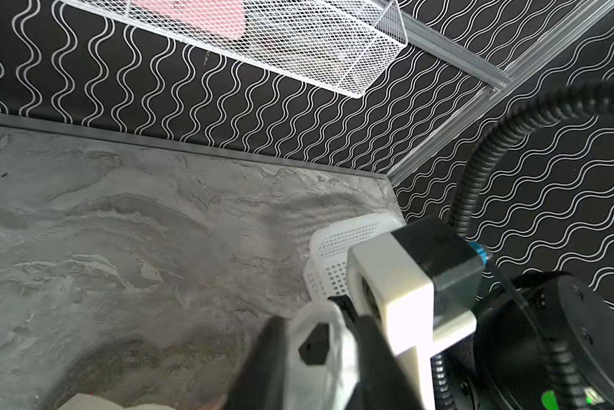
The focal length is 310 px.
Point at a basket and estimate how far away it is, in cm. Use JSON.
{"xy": [359, 230], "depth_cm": 63.4}
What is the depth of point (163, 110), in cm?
56.1
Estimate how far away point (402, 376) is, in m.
0.070
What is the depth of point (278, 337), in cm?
8.4
